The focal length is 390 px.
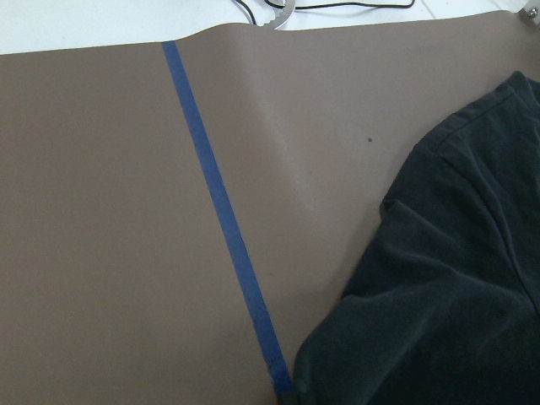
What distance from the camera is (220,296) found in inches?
9.14

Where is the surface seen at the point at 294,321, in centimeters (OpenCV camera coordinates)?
(1.5, 7.1, 23.7)

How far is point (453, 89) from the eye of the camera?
0.382 metres

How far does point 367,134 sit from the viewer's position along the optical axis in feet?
1.066

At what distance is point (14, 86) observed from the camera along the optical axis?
0.262 meters

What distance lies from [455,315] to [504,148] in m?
0.178

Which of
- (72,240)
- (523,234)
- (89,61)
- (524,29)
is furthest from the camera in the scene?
(524,29)

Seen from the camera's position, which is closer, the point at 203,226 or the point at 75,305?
the point at 75,305

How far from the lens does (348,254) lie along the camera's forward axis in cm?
26.8

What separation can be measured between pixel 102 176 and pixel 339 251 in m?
0.162

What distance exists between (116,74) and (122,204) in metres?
0.107

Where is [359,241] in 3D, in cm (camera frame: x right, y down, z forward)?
(6.3, 2.6, 27.5)

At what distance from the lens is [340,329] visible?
0.228 m

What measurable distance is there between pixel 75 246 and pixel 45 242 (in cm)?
1.6

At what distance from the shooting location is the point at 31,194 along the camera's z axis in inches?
9.13

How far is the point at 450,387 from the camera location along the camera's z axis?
0.237 meters

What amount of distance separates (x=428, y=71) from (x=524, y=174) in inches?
5.18

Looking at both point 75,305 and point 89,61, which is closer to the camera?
point 75,305

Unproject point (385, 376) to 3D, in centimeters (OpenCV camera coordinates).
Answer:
(6.7, 10.1, 23.0)

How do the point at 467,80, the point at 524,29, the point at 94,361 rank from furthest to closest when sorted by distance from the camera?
the point at 524,29, the point at 467,80, the point at 94,361

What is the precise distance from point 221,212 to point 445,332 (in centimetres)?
16.1

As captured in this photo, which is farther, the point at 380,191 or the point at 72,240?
the point at 380,191

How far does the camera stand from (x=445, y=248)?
0.279 meters
